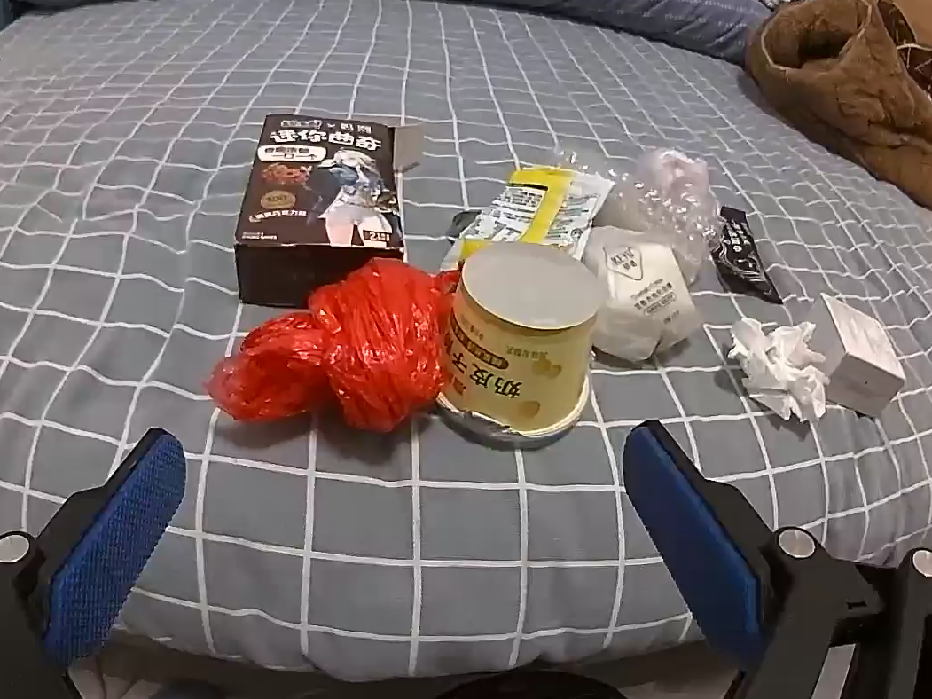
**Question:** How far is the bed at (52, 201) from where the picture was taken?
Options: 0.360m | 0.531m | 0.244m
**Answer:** 0.360m

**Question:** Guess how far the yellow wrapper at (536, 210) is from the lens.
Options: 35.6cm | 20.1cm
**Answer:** 35.6cm

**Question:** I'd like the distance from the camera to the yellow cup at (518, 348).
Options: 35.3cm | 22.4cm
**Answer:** 22.4cm

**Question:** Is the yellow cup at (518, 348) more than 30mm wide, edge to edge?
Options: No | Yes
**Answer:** Yes

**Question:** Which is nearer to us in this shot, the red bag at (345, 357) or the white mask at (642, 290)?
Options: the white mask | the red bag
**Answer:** the red bag

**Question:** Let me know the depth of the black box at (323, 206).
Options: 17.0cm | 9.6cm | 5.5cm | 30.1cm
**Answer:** 30.1cm

